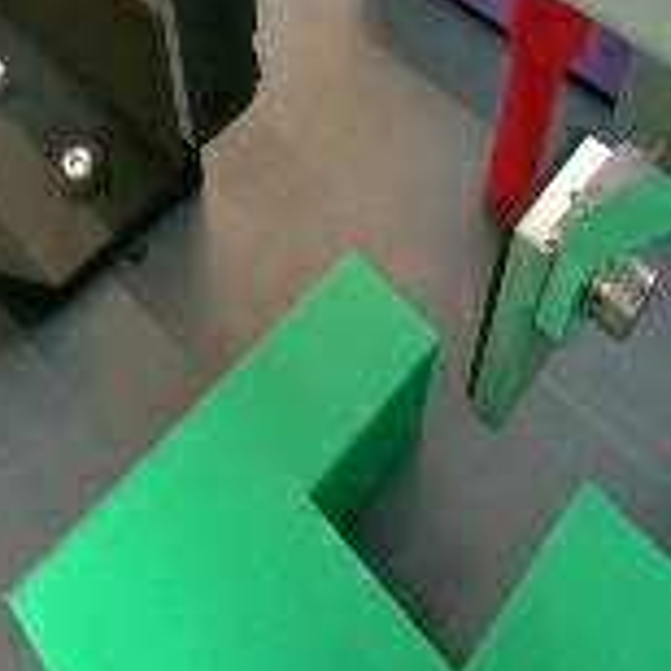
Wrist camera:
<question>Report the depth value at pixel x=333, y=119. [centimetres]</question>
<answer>Approximately 24.5 centimetres.</answer>
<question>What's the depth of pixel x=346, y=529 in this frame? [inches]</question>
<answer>Its depth is about 6.8 inches.</answer>
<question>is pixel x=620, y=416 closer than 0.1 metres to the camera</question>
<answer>No</answer>
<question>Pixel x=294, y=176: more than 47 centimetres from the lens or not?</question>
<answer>No</answer>
